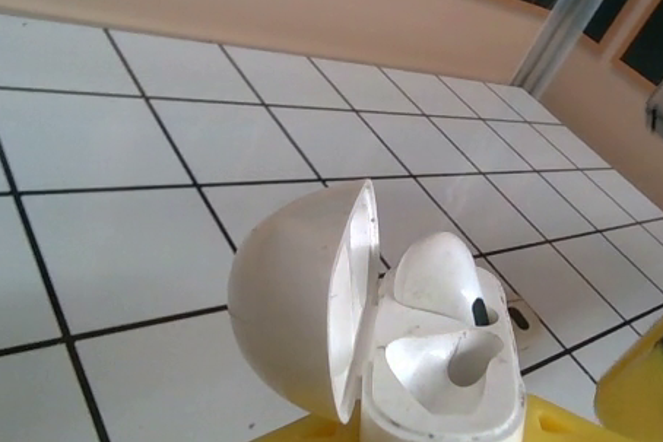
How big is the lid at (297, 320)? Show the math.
Real size: about 2.9 cm
Edges: (285, 396), (318, 192)
Apparent size = sqrt((318 - 285)^2 + (396 - 192)^2) = 207 px
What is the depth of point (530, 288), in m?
0.46
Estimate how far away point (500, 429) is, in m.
0.07
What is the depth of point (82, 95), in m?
0.39
